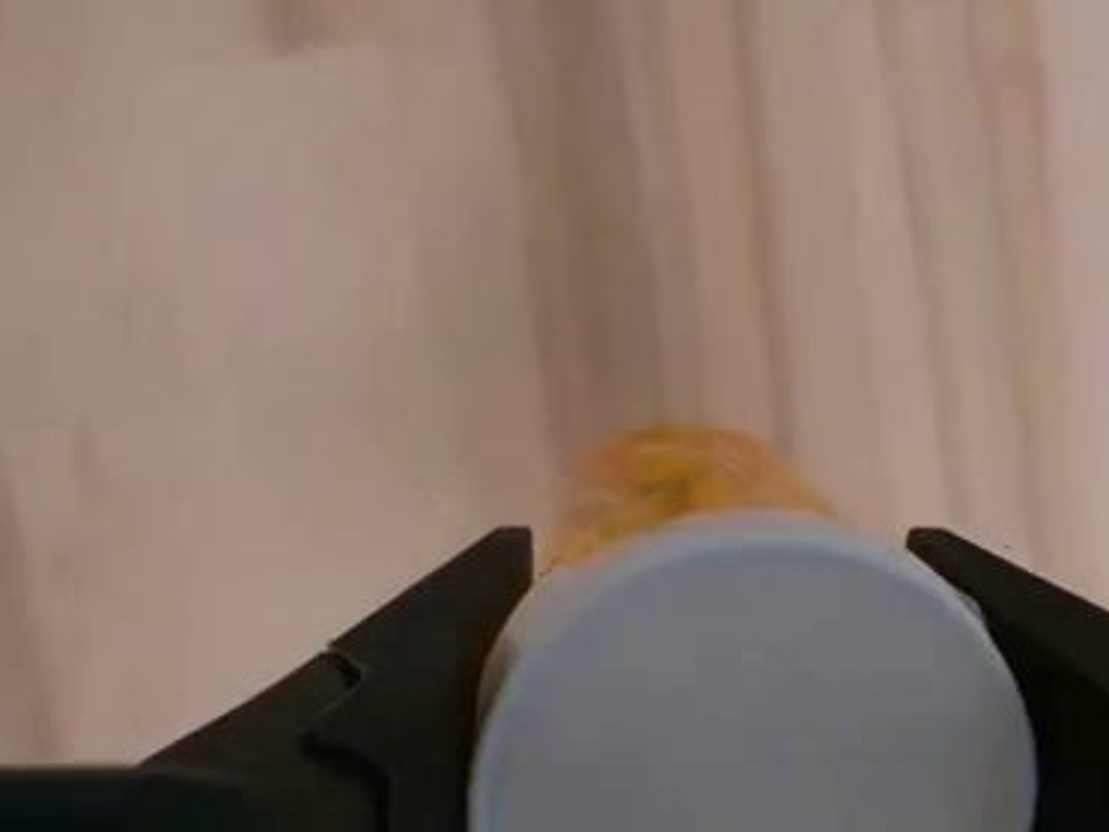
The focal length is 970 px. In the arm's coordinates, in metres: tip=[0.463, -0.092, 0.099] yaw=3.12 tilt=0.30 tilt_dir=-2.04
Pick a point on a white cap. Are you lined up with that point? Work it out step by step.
White cap: pixel (743, 732)
Spot straight below the gripper: (734, 565)
Gap right in the picture: about -0.008 m
Gap up in the picture: about -0.004 m
Picture right, in the arm's axes = (cos(yaw), sin(yaw)) = (cos(3.12), sin(3.12)) = (-1.000, 0.022)
Picture up, in the arm's axes = (-sin(yaw), cos(yaw)) = (-0.022, -1.000)
Move = gap right * picture right + gap up * picture up = -0.008 * (-1.000, 0.022) + (-0.004) * (-0.022, -1.000) = (0.008, 0.004) m
New position = tip + move = (0.463, -0.092) + (0.008, 0.004) = (0.471, -0.088) m
Distance to move = sqrt(0.008^2 + 0.004^2) = 0.009 m
Lined up (within 0.02 m)? 0.009 < 0.02, so yes
